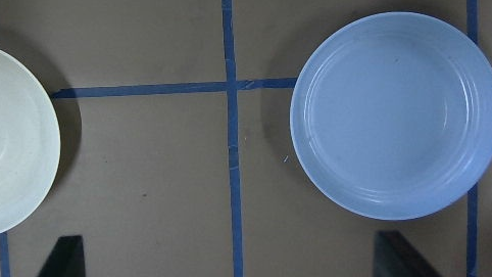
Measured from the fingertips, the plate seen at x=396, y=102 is 369 mm away.
